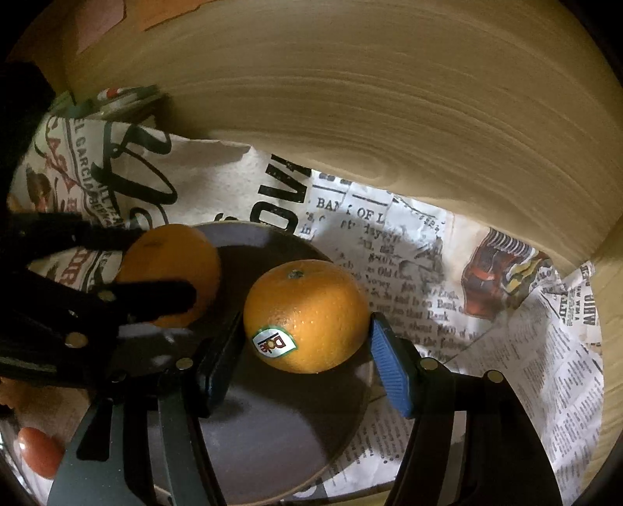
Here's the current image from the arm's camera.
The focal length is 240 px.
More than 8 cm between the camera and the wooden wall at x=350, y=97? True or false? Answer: true
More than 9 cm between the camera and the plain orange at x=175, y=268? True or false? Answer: true
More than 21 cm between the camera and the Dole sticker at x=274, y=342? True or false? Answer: false
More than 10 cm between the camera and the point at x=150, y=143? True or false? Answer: true
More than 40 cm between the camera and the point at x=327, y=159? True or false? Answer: false
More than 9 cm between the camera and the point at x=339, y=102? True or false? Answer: true
